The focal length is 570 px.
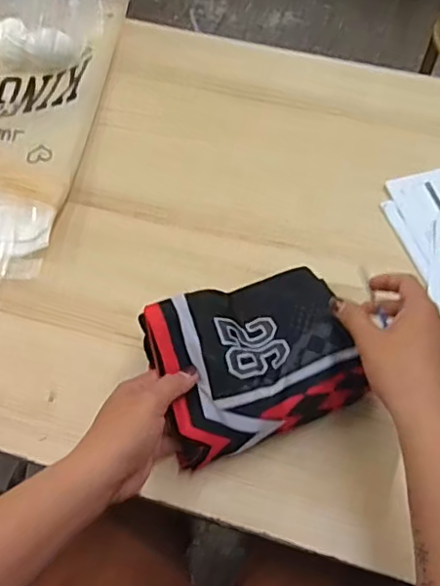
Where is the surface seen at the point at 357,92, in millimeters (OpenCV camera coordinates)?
(174, -246, 745)

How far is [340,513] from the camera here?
17.47 inches

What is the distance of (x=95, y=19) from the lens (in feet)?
2.589

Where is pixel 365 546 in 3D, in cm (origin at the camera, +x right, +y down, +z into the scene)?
(11.7, 20.4, 42.8)

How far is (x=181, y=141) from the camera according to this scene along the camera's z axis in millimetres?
697

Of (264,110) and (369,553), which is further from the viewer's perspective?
(264,110)

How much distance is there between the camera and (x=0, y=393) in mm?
526

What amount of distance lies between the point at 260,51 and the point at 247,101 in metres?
0.105

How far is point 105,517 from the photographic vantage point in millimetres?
526

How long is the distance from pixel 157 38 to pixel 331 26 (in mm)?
1569

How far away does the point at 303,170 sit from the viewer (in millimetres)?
662

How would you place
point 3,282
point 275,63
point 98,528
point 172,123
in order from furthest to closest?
point 275,63 > point 172,123 > point 3,282 > point 98,528

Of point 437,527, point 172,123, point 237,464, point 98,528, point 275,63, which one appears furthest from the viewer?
point 275,63

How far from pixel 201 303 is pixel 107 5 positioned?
1.722ft

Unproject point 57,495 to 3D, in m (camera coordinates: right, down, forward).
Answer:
(-0.108, 0.136, 0.367)

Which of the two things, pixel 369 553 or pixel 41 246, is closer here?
pixel 369 553

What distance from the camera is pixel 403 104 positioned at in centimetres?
72.2

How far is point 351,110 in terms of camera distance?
72.5 cm

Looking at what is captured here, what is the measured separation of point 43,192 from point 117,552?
1.260 ft

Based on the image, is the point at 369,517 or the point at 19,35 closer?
the point at 369,517

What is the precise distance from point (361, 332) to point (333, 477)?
131mm

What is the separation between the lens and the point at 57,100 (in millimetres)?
720

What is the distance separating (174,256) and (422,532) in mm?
369
